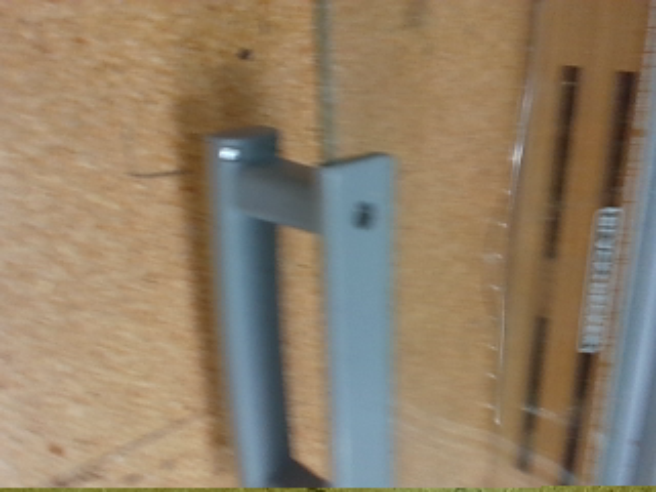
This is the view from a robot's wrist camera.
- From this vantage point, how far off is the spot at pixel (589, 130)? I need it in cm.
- 26.8 centimetres.
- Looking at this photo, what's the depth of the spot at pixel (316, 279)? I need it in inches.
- 9.3 inches.
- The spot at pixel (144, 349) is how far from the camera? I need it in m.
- 0.195 metres.
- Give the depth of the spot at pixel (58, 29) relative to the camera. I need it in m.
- 0.156 metres.
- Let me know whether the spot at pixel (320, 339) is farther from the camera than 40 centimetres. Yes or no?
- No.
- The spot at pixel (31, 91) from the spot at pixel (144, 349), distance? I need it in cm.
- 8.2 centimetres.
